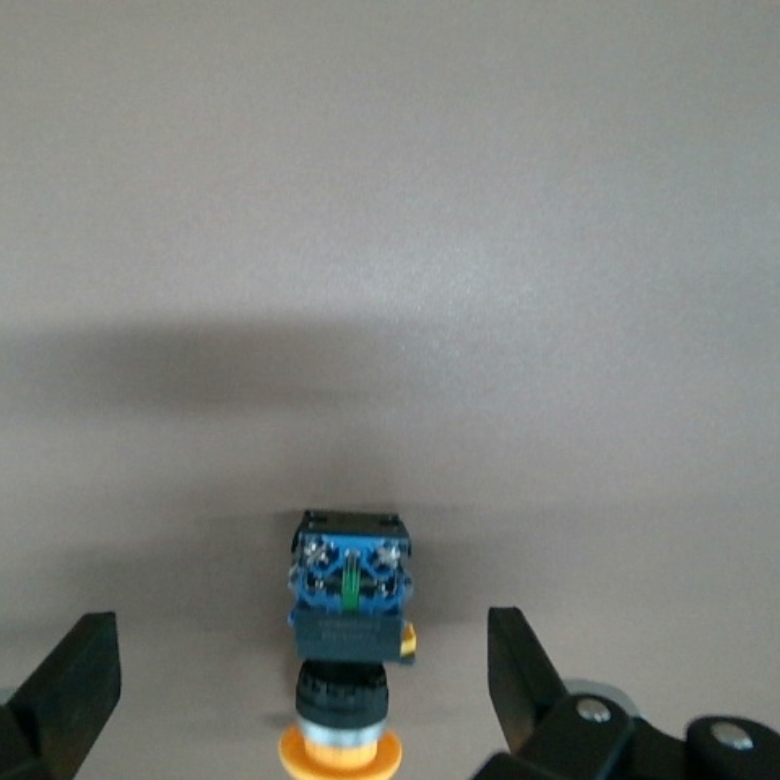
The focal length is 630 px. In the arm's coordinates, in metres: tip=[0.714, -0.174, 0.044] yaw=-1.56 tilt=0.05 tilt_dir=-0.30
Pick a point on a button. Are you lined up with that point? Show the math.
Button: at (346, 652)
Spot straight below the gripper: (306, 594)
Error right in the picture ≈ 0.012 m
Error up in the picture ≈ -0.017 m
Picture right, in the arm's axes = (cos(yaw), sin(yaw)) = (cos(-1.56), sin(-1.56)) = (0.011, -1.000)
Picture up, in the arm's axes = (-sin(yaw), cos(yaw)) = (1.000, 0.011)
Move = error right × picture right + error up × picture up = 0.012 × (0.011, -1.000) + (-0.017) × (1.000, 0.011) = (-0.017, -0.012) m
New position = tip + move = (0.714, -0.174) + (-0.017, -0.012) = (0.697, -0.186) m
Length of the move = √((-0.017)² + (-0.012)²) = 0.021 m
Lined up (within 0.02 m)? 0.021 ≥ 0.02, so no
